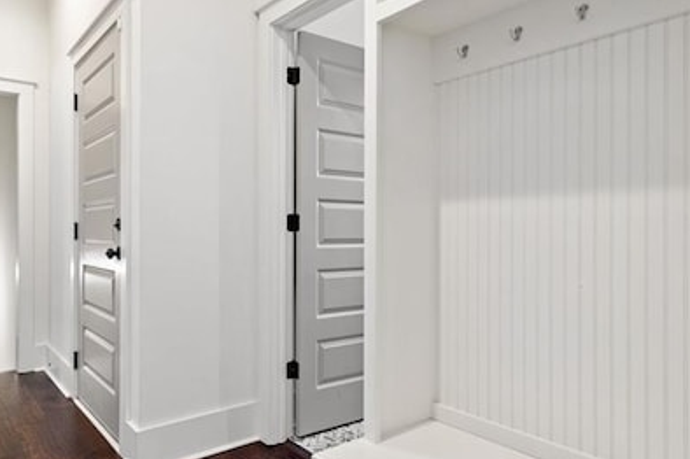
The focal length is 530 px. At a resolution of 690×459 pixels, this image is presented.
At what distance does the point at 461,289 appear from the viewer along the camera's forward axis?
1.57 meters

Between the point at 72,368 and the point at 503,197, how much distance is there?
3.00m

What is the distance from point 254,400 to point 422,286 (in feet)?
4.62

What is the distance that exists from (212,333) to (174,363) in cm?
22

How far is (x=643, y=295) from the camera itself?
3.91ft

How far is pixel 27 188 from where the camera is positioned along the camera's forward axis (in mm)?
3847

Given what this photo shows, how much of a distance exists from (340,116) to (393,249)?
1.42 metres

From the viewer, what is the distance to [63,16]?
3.50 meters

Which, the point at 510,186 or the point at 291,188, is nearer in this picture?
the point at 510,186

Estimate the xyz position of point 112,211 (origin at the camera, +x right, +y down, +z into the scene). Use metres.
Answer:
(-1.21, -0.10, 2.75)

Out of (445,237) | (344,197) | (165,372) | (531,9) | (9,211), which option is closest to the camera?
(531,9)

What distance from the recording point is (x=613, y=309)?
1244mm

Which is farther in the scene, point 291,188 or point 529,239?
point 291,188

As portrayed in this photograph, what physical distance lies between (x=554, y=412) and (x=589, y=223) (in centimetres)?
48

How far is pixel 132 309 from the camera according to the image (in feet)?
7.65

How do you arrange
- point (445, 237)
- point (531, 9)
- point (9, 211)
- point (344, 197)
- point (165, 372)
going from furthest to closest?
point (9, 211)
point (344, 197)
point (165, 372)
point (445, 237)
point (531, 9)

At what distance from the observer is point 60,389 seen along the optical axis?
135 inches

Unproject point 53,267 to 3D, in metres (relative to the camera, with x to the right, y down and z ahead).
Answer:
(-2.15, 0.28, 3.87)

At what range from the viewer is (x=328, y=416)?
8.98 feet

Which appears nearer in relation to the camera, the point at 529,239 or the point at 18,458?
the point at 529,239

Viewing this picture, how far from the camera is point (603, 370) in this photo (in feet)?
4.15

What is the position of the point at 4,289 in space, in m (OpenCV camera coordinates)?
(-3.09, 0.55, 4.76)

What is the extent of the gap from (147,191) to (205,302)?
1.87ft
